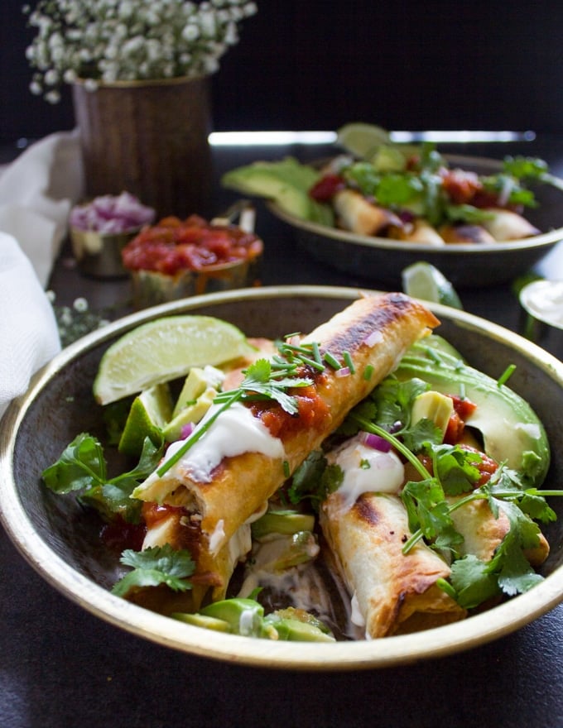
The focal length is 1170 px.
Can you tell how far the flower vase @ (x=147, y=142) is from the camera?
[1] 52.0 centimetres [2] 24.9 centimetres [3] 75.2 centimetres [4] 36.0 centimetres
3

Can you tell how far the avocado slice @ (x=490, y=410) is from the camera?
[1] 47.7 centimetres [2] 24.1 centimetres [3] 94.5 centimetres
1

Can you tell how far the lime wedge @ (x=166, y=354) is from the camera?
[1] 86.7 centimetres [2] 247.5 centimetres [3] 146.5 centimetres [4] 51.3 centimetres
4

